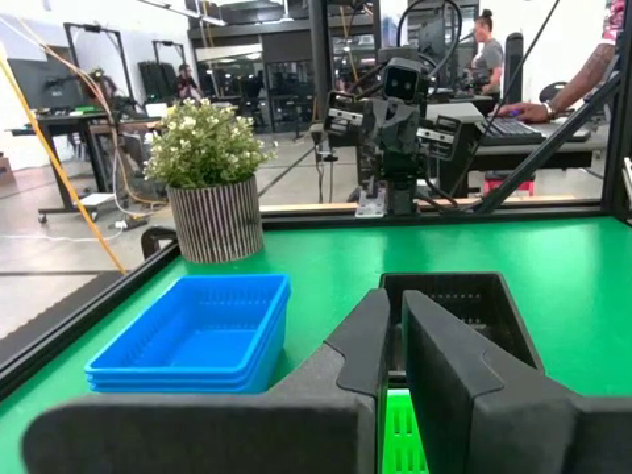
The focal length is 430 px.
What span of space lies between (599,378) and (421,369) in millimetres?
328

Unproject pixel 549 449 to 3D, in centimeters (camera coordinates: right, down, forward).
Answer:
(2.2, 2.0, 3.8)

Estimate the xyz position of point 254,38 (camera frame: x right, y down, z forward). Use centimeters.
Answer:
(-58.1, -191.4, 418.3)

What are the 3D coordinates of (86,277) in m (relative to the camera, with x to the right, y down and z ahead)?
(-1.379, 0.243, 2.695)

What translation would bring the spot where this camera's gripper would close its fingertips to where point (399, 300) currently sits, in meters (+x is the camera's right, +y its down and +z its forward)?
(0.063, 0.043, 0.307)

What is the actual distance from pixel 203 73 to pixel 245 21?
63.9 cm

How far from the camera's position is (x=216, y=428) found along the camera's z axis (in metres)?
0.036

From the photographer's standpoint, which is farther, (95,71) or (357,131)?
(95,71)

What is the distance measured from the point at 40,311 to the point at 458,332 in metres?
2.717

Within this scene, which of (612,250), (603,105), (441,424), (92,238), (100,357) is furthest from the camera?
(92,238)

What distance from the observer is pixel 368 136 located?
1.828 ft

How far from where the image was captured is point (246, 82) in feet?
13.785

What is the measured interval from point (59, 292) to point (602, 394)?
9.120 ft

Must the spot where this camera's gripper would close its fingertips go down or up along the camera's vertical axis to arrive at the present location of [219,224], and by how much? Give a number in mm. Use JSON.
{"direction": "up", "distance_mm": 38}

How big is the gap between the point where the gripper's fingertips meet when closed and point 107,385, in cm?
26.0

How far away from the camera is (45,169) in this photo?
14.854 ft

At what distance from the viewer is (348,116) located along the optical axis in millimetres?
583

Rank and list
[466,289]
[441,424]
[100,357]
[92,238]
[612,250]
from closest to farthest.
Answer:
[441,424]
[100,357]
[466,289]
[612,250]
[92,238]

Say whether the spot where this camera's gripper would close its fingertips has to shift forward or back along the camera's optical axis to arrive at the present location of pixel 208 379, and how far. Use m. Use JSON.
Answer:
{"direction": "forward", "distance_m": 0.176}

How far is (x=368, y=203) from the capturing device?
80.9 centimetres

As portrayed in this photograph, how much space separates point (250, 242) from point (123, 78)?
4106mm

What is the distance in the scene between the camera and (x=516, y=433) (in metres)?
0.045

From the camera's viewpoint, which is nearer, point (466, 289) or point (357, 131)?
point (466, 289)

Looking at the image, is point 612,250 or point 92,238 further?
point 92,238

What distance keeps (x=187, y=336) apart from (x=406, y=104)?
0.399 m

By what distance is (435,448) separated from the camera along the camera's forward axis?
78 mm

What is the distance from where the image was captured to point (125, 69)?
395.2cm
